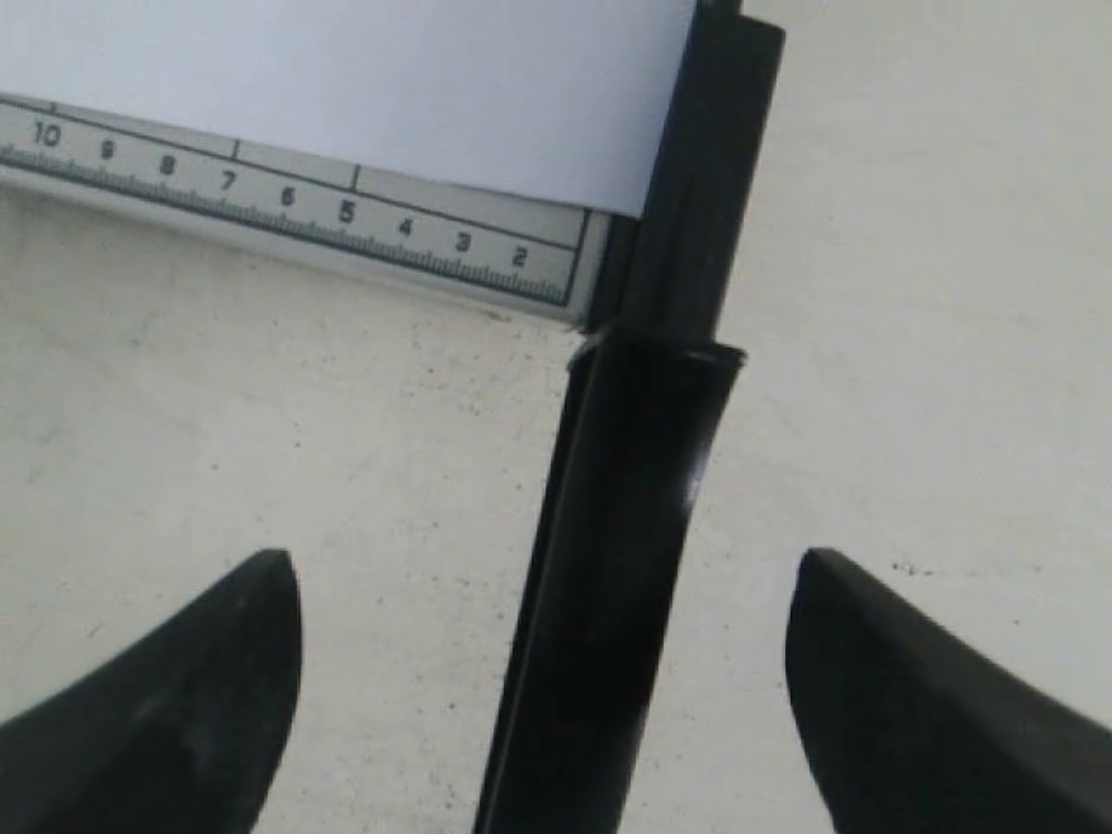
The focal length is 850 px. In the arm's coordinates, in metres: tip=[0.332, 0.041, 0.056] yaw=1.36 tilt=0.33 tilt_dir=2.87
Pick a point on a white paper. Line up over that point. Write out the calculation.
White paper: at (523, 96)
Where the gripper would land: (549, 609)
Error right in the image ≈ -0.005 m
Error up in the image ≈ 0.079 m
Image right, in the arm's axes = (cos(yaw), sin(yaw)) = (cos(1.36), sin(1.36)) = (0.209, 0.978)
Image up, in the arm's axes = (-sin(yaw), cos(yaw)) = (-0.978, 0.209)
Move = error right * image right + error up * image up = -0.005 * (0.209, 0.978) + 0.079 * (-0.978, 0.209) = (-0.078, 0.012) m
Target = tip + move = (0.332, 0.041) + (-0.078, 0.012) = (0.254, 0.053) m
Length of the move = sqrt((-0.078)^2 + 0.012^2) = 0.079 m
Lined up already (within 0.02 m)? 0.079 >= 0.02, so no
